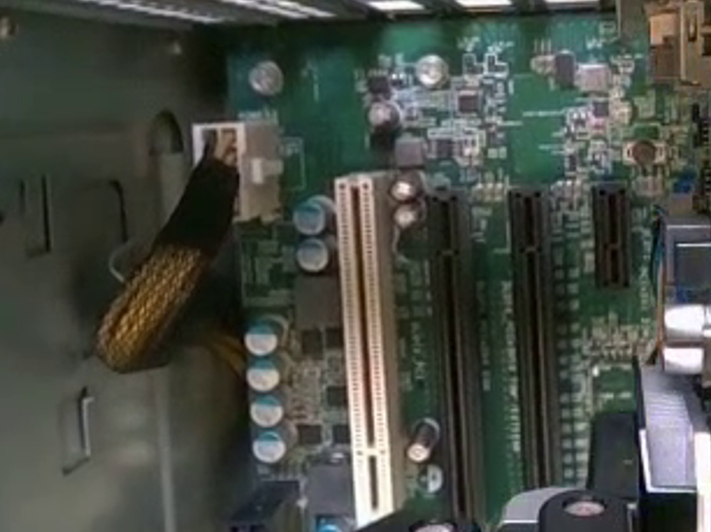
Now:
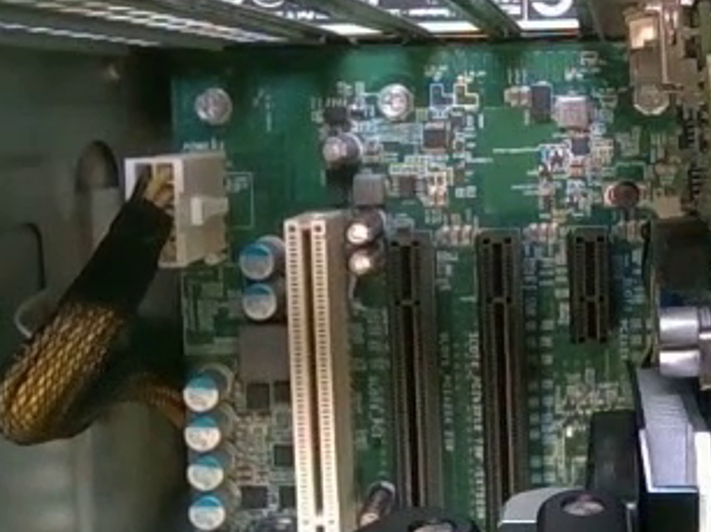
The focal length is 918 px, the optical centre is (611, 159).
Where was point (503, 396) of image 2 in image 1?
[535, 338]
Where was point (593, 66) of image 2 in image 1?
[612, 35]
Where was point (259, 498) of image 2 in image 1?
[314, 435]
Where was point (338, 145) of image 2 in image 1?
[382, 110]
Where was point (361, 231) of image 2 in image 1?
[404, 188]
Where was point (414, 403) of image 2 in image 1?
[454, 345]
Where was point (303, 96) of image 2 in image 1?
[347, 67]
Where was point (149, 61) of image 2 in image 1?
[208, 38]
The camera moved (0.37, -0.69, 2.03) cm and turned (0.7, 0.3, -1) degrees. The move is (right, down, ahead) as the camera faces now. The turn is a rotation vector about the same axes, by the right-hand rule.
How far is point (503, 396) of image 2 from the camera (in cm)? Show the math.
In image 1: (535, 338)
Lens distortion: small
Corrected for the turn = (535, 338) rotated by (-0.7, -0.3, 1) degrees = (527, 348)
Parallax in y = 348 − 396 = -48 px
Pixels from centre = 348 − 159 = 189 px
Depth = (focal length × move down − pixels from centre × move ahead) ÷ parallax = (918 × (-0.69) − 189 × 2.03) ÷ (-48) = (-633.42 − 383.67) ÷ (-48) = -1017.09 ÷ (-48) = 21.2 cm
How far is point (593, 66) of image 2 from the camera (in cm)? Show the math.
In image 1: (612, 35)
Lens distortion: small
Corrected for the turn = (612, 35) rotated by (-0.7, -0.3, 1) degrees = (609, 46)
Parallax in y = 46 − 66 = -20 px
Pixels from centre = 46 − 159 = -113 px
Depth = (focal length × move down − pixels from centre × move ahead) ÷ parallax = (918 × (-0.69) − (-113) × 2.03) ÷ (-20) = (-633.42 − (-229.39)) ÷ (-20) = -404.03 ÷ (-20) = 20.2 cm
